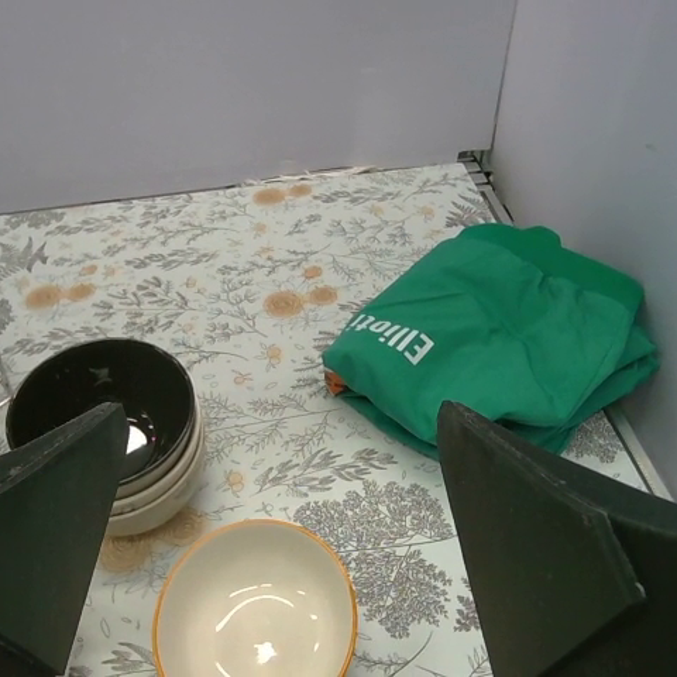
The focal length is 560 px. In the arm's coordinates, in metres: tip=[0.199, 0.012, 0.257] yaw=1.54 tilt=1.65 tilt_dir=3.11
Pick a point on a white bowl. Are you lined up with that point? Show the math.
White bowl: at (258, 600)
Going straight down, the gripper lands at: (324, 670)
Error right in the image ≈ -0.041 m
Error up in the image ≈ 0.041 m
Image right, in the arm's axes = (cos(yaw), sin(yaw)) = (cos(1.54), sin(1.54)) = (0.031, 1.000)
Image up, in the arm's axes = (-sin(yaw), cos(yaw)) = (-1.000, 0.031)
Move = error right · image right + error up · image up = -0.041 · (0.031, 1.000) + 0.041 · (-1.000, 0.031) = (-0.042, -0.040) m
Target = tip + move = (0.199, 0.012) + (-0.042, -0.040) = (0.157, -0.028) m
Length of the move = √((-0.042)² + (-0.040)²) = 0.058 m
Lined up (within 0.02 m)? 0.058 ≥ 0.02, so no
